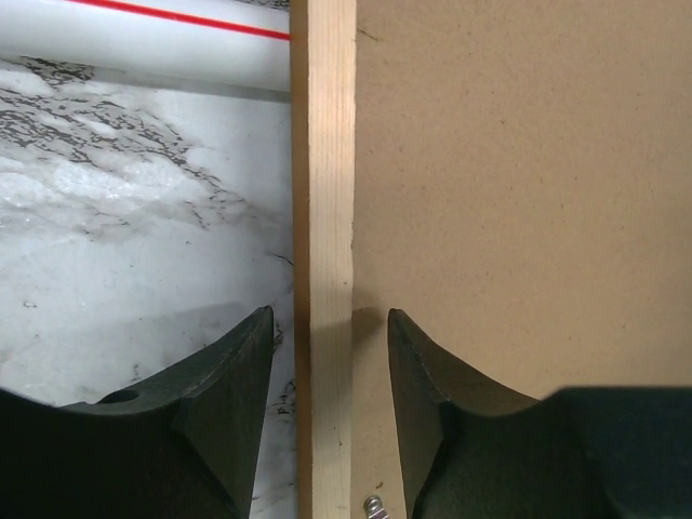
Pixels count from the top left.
| the small metal clip left or right of hand | right |
| the white pipe distance along gripper axis (mm) | 45 |
